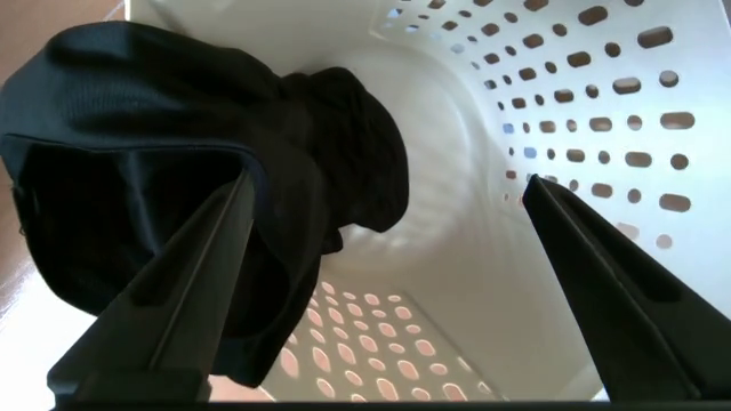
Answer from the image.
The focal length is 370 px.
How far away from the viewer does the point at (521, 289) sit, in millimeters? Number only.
435
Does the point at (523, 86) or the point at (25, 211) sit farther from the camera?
point at (523, 86)
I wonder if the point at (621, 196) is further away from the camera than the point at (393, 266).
nope
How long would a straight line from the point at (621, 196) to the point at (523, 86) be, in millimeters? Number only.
159
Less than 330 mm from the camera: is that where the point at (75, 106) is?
yep
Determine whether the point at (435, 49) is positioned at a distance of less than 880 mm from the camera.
yep
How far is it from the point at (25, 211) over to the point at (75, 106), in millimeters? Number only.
92
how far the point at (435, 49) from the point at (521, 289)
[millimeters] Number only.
312
